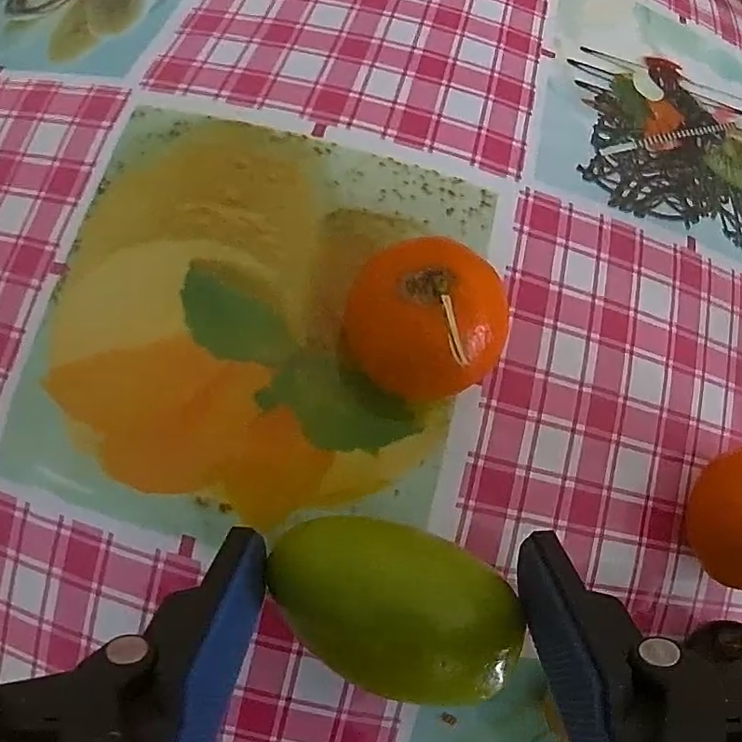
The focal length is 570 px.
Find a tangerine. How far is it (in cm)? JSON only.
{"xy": [424, 307], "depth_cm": 11.3}
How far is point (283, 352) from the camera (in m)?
0.139
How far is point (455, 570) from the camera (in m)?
0.106
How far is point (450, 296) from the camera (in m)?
0.113
